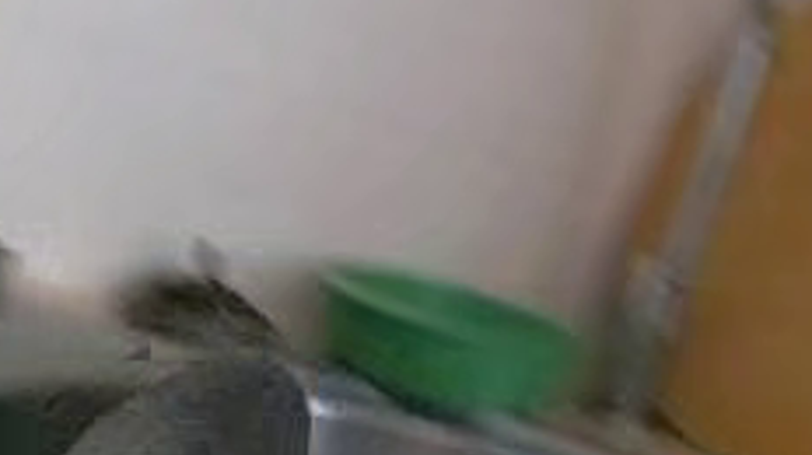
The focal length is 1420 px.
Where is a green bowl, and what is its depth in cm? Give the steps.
Pixel: (523, 358)
Edge pixels: (328, 309), (563, 388)
Span in pixels = √((563 - 328)² + (388 - 309)²) = 248 px
True span ≈ 13.0 cm
Depth = focal length · true span / span in pixels = 1420 · 13.0 / 248 = 74.4 cm
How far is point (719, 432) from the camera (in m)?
0.765
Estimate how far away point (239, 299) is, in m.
0.688
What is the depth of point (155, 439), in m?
0.079
